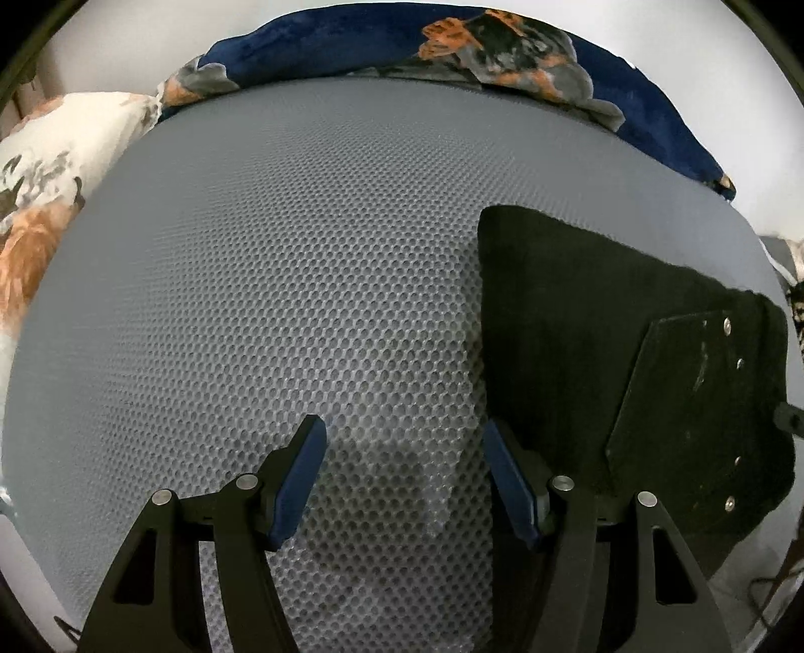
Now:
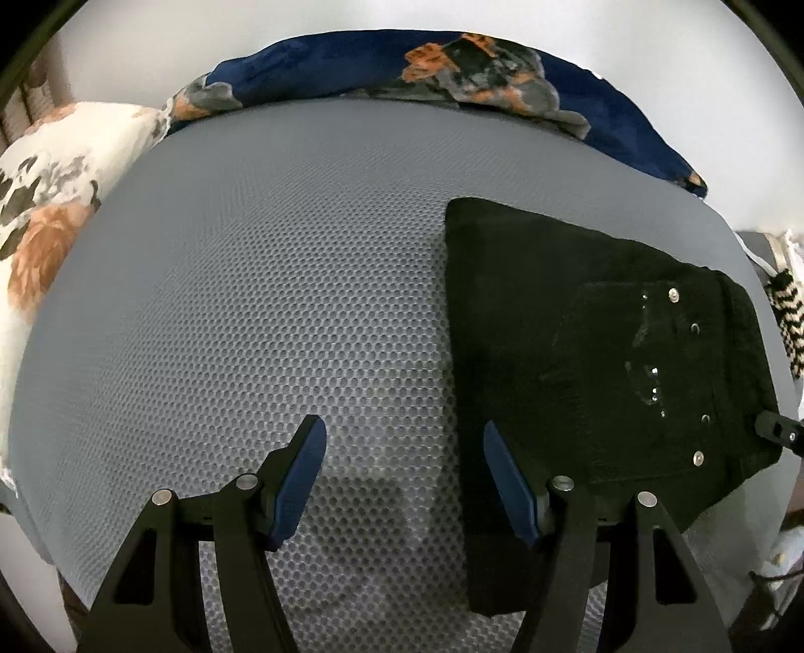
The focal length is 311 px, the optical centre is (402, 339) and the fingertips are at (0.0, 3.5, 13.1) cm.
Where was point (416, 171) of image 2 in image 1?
[437, 160]
